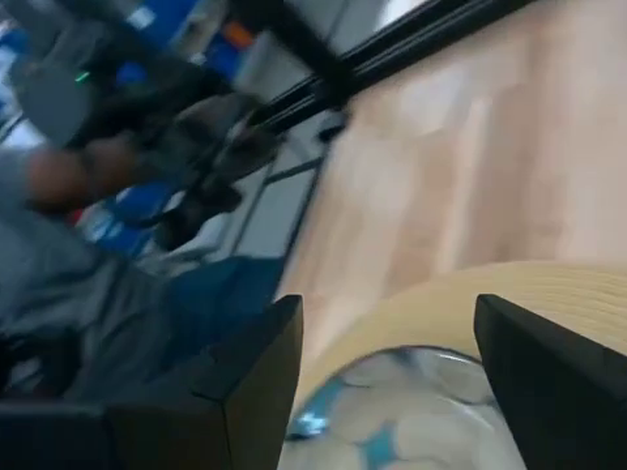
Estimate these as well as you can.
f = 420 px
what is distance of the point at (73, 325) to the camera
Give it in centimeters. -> 64.8
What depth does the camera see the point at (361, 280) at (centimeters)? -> 34.2
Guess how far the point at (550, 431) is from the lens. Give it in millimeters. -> 71
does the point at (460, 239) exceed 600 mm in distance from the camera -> no
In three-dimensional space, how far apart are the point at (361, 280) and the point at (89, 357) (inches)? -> 19.9
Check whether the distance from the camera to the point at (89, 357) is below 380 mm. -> no
